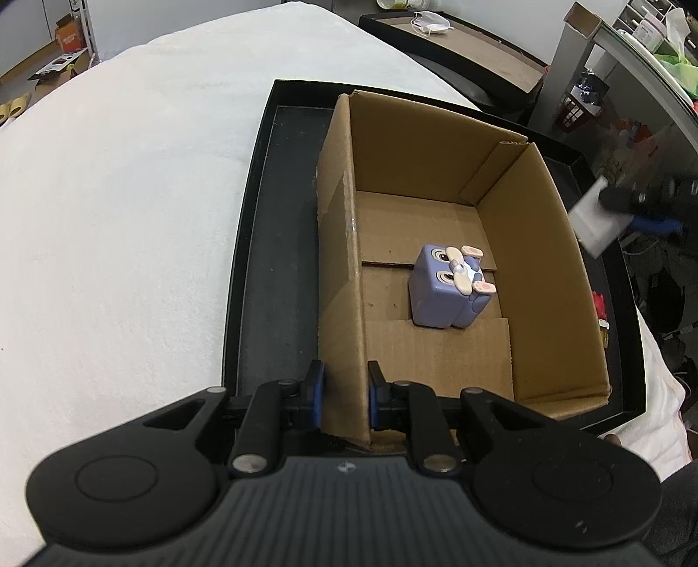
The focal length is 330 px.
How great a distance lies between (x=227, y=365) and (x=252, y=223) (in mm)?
114

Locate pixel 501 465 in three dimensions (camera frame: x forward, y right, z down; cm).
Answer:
(5.5, 3.2, 3.6)

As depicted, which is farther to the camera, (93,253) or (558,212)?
(93,253)

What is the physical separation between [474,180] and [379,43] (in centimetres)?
35.4

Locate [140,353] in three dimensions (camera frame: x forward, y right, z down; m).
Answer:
(0.191, -0.142, 0.043)

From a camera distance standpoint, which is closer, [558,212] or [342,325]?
[342,325]

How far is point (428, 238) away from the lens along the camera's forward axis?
251 millimetres

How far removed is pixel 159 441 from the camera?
0.197 ft

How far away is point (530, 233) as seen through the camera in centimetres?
21.0

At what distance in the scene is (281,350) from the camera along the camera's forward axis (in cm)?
21.0

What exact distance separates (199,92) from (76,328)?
0.952 ft

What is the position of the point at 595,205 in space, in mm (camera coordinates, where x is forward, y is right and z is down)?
(162, 165, -57)

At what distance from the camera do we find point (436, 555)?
0.036m

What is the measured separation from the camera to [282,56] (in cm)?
35.7

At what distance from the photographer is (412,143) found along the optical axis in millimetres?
212

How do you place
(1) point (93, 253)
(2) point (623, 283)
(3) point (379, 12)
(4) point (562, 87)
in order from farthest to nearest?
(3) point (379, 12)
(4) point (562, 87)
(2) point (623, 283)
(1) point (93, 253)

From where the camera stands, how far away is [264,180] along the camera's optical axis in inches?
10.23

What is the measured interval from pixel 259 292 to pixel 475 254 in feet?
0.500

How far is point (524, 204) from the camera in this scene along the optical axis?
21.5 centimetres

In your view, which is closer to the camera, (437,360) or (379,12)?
(437,360)

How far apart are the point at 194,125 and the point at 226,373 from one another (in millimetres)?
258

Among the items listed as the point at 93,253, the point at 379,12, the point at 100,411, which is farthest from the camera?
the point at 379,12

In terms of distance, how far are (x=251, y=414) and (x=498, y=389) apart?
19.4cm
